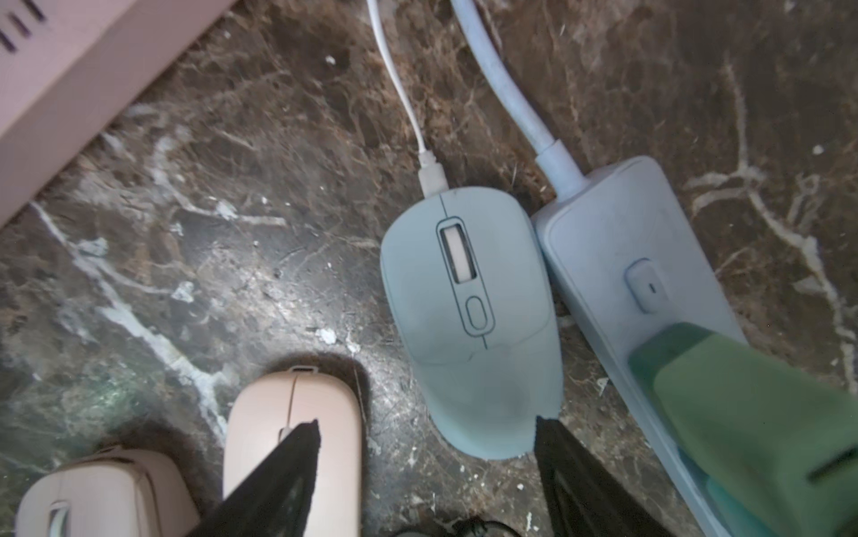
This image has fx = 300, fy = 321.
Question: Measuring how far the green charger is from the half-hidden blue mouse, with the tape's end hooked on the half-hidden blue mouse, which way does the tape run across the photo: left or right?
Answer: right

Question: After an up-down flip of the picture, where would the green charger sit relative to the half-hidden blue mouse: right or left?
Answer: right

